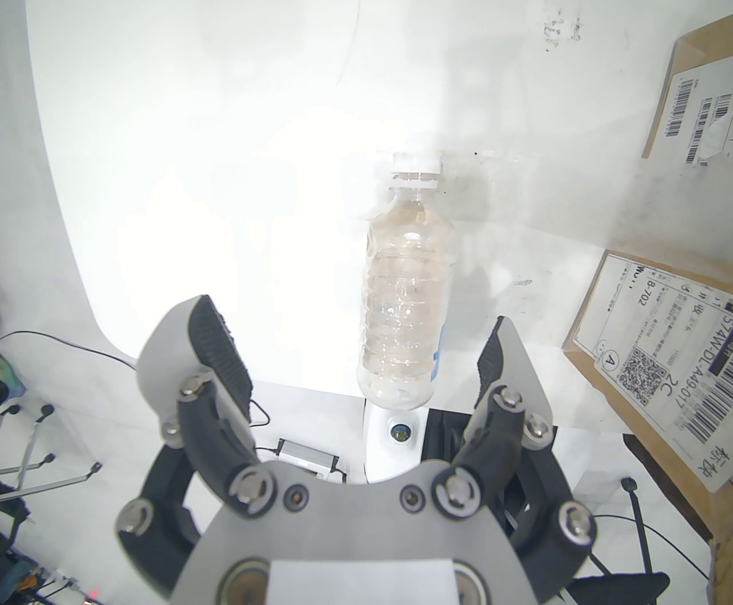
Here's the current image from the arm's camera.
Query: Jaw opening for the bottle @ <409, 287>?
[A] 0.013 m
[B] 0.061 m
[C] 0.128 m
[D] 0.029 m
Result: B
Query: The bottle @ <409, 287> to the table @ <201, 172>, how far?
[A] 0.111 m
[B] 0.038 m
[C] 0.065 m
[D] 0.190 m
Result: D
Query: How long is the bottle @ <409, 287>, as best you can tell?
[A] 0.118 m
[B] 0.081 m
[C] 0.172 m
[D] 0.250 m
Result: C
Query: How far is the bottle @ <409, 287> from where the picture was taken?
[A] 0.177 m
[B] 0.382 m
Result: A
